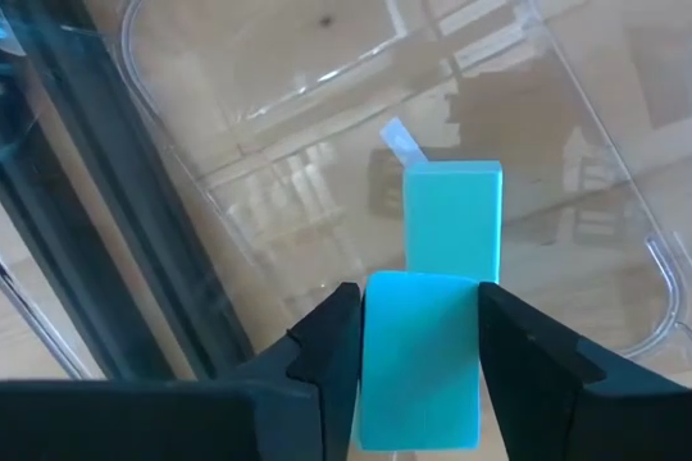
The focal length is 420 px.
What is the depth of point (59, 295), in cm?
20.3
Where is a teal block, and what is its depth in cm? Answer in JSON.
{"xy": [420, 334], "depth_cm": 9.8}
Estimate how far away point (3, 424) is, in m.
0.04
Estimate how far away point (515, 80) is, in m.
0.15
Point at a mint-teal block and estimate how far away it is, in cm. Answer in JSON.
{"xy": [451, 194], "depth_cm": 12.2}
